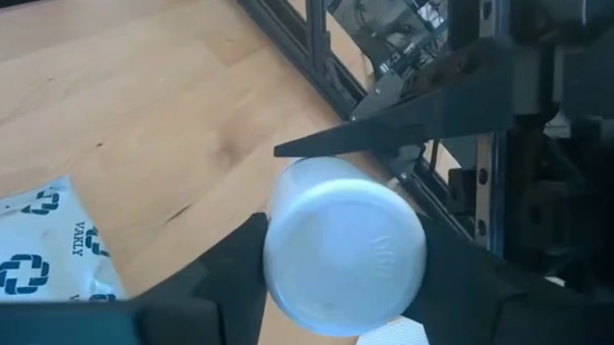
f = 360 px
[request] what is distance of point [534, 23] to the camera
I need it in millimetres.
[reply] 129 mm.
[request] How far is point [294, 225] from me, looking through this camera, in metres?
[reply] 0.085 m.
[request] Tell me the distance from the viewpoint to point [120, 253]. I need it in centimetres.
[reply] 26.9 cm.
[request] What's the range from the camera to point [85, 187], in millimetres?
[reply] 275 mm.
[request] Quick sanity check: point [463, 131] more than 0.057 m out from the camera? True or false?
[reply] True.
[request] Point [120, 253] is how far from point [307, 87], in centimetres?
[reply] 32.6 cm.
